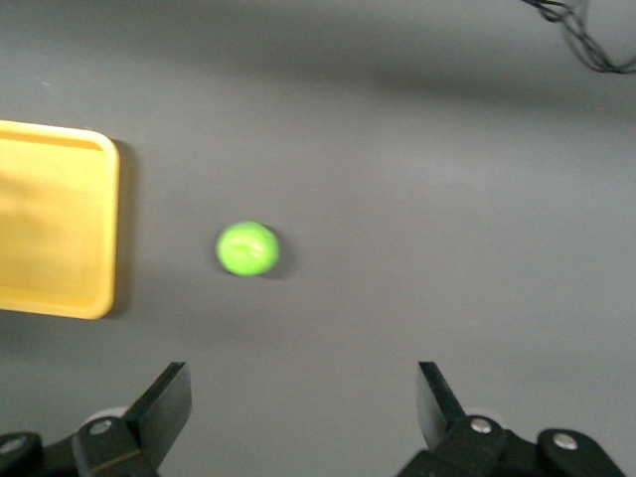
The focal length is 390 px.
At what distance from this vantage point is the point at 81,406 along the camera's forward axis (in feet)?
1.962

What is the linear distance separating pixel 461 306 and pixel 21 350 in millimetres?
674

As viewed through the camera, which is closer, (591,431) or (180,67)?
(180,67)

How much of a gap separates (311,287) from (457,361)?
0.249m

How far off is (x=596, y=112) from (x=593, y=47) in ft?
0.287

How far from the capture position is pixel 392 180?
21.51 inches

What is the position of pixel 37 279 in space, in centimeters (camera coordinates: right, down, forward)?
(-42.3, 5.9, 56.9)

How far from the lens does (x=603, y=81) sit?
1.726ft

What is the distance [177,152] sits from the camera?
545 millimetres

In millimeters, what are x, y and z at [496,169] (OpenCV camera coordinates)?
(249, -100, 543)

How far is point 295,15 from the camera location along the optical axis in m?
0.520

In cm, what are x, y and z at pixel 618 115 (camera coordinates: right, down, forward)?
(41.6, -17.3, 53.1)

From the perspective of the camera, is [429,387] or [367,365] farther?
[367,365]

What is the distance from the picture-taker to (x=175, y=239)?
22.09 inches

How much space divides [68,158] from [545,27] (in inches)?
27.16

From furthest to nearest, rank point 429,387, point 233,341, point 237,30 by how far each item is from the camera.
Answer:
point 233,341, point 237,30, point 429,387

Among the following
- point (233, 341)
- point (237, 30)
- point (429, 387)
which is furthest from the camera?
point (233, 341)

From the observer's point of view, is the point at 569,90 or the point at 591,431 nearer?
the point at 569,90

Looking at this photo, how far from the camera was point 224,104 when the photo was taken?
1.757ft

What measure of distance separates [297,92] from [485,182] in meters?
0.293

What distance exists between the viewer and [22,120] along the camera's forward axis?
0.541 metres

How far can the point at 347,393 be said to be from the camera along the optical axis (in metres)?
0.589

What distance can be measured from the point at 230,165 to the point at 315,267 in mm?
191
